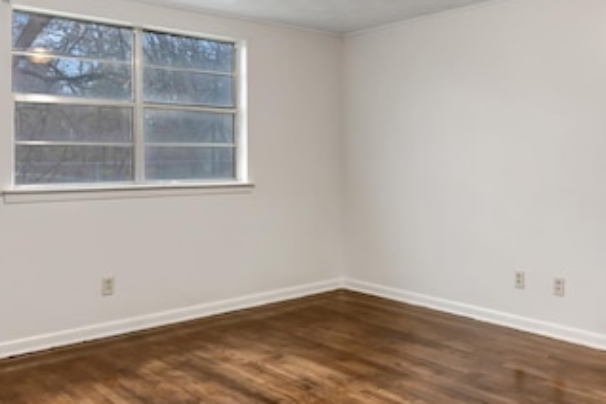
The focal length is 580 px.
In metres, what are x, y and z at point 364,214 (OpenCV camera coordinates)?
(0.60, 0.11, 5.39)

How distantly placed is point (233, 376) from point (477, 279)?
200 centimetres

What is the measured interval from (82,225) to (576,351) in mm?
3397

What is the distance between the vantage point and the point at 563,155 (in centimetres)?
374

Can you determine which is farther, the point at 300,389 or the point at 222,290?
the point at 222,290

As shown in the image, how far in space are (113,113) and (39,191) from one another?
2.53 feet

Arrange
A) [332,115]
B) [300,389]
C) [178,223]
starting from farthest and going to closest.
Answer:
[332,115]
[178,223]
[300,389]

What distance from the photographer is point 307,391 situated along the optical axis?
3.17 metres

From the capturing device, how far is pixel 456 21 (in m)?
4.41

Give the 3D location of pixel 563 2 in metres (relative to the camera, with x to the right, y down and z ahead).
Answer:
(1.75, -1.34, 3.66)

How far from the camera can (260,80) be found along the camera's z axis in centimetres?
504

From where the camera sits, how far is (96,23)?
4363 mm

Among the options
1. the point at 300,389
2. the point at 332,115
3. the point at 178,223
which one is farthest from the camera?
the point at 332,115

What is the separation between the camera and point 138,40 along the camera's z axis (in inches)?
179

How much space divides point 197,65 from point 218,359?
2.37 metres

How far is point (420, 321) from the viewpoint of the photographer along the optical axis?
439 cm

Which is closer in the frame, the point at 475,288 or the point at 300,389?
the point at 300,389

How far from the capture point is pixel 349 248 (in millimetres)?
5589

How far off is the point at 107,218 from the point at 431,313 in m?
2.52

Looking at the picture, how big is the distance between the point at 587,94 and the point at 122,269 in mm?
3451

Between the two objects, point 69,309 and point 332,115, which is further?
point 332,115

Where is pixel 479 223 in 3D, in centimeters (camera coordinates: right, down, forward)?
(137, 17, 434)

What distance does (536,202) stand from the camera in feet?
12.9
